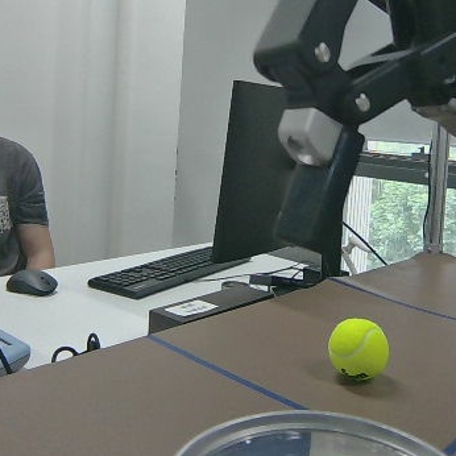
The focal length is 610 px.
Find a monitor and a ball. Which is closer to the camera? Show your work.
Monitor: pixel (257, 171), depth ≈ 111.2 cm
Ball: pixel (360, 351), depth ≈ 67.1 cm
Depths: 67.1 < 111.2
Closer: ball
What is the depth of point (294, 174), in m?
0.187
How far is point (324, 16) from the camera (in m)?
0.170
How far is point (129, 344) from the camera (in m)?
0.754
